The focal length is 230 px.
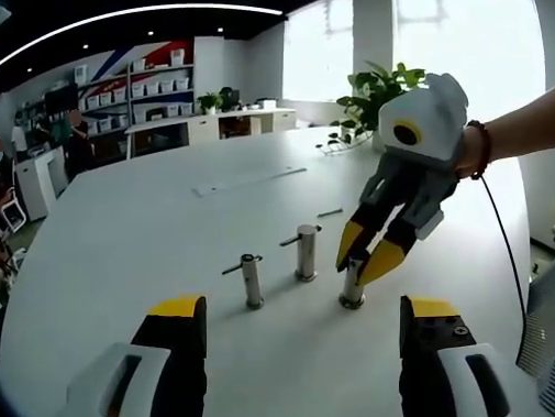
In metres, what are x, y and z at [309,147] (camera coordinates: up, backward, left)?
(0.229, -0.856, -0.120)

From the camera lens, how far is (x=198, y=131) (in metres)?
2.638

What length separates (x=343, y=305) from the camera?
218 millimetres

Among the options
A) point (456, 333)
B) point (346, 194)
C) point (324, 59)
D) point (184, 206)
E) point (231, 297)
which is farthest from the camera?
point (324, 59)

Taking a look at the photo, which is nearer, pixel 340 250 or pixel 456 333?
pixel 456 333

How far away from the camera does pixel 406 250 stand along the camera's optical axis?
0.574 feet

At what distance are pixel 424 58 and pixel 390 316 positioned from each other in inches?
108.07

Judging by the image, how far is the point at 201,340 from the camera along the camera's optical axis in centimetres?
8.7

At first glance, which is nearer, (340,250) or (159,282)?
(340,250)

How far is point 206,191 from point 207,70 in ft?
17.023

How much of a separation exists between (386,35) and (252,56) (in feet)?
12.015

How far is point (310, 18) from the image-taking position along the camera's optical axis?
299.4 cm

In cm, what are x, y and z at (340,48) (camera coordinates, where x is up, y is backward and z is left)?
(235.4, -275.5, -88.0)

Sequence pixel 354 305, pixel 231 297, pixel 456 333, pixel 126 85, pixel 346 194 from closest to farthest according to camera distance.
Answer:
1. pixel 456 333
2. pixel 354 305
3. pixel 231 297
4. pixel 346 194
5. pixel 126 85

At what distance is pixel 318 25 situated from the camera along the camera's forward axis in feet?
9.607

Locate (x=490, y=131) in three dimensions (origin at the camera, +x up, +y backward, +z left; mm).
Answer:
(82, -164, -233)

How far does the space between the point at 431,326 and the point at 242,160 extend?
2.305ft

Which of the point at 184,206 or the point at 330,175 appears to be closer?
the point at 184,206

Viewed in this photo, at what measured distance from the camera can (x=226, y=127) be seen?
3.533 meters

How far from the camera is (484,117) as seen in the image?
142.0cm

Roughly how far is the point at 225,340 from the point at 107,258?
239mm

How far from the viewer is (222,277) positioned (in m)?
0.264

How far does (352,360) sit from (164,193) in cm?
49.8
